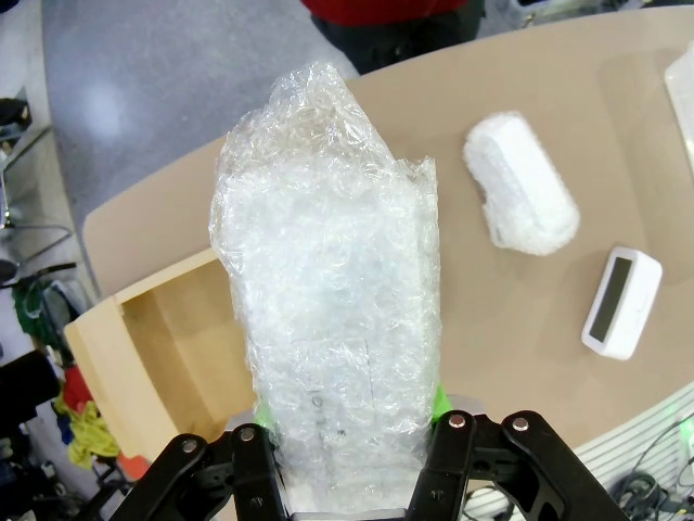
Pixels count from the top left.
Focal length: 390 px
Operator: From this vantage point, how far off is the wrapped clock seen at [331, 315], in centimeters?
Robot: 9.5 cm.
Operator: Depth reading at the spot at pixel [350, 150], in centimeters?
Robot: 9.0 cm.
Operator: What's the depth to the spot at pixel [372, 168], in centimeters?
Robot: 8.7 cm.
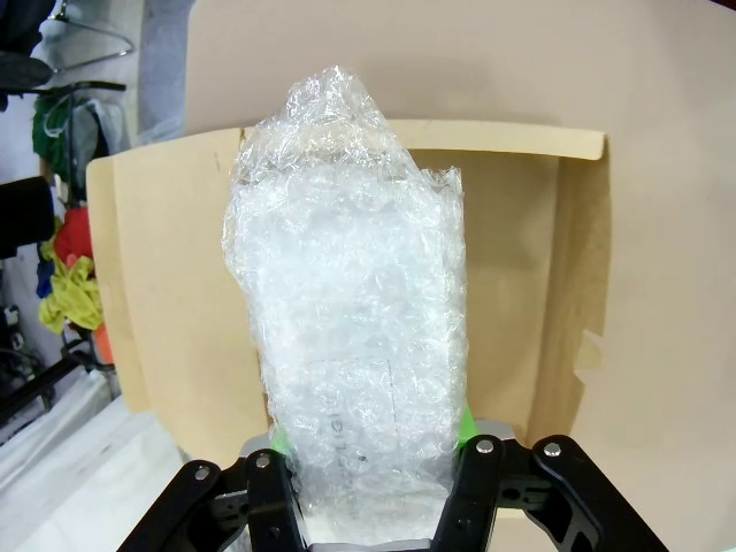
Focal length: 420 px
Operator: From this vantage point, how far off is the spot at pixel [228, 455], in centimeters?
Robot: 27.7 cm.
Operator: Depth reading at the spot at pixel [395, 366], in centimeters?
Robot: 9.5 cm.
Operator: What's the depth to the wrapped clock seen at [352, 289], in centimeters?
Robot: 9.0 cm.
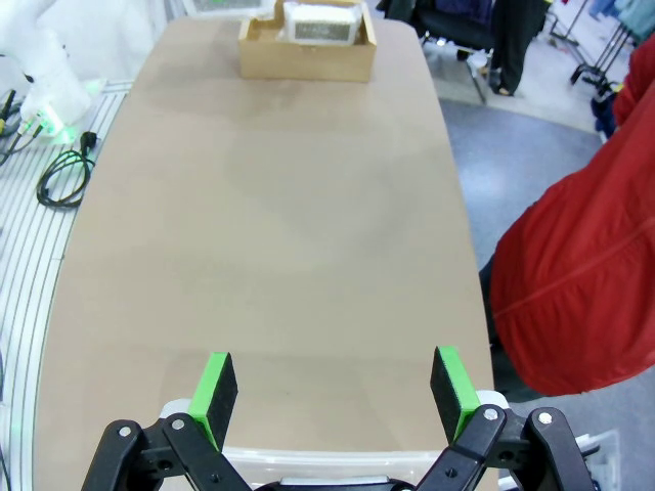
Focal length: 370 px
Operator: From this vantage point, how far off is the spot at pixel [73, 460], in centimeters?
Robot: 33.1 cm.
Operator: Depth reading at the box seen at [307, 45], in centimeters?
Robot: 57.7 cm.
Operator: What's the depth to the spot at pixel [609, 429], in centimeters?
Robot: 126.2 cm.
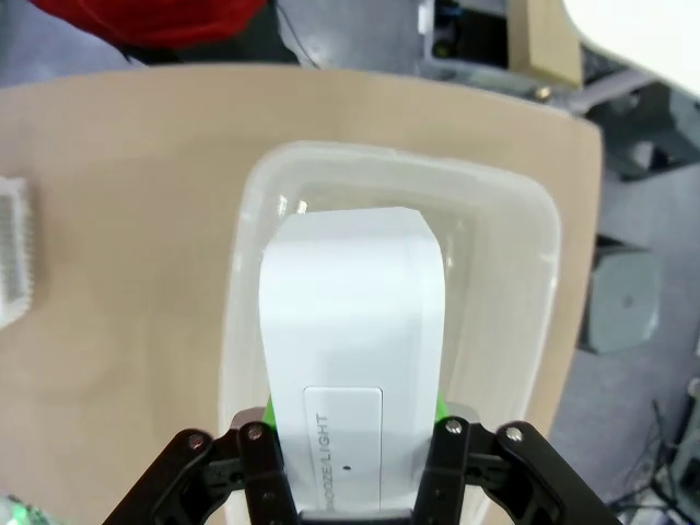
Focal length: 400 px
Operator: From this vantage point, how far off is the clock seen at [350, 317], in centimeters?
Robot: 8.9 cm.
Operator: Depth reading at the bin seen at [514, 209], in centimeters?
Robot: 25.5 cm.
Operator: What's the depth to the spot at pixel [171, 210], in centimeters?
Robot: 33.5 cm.
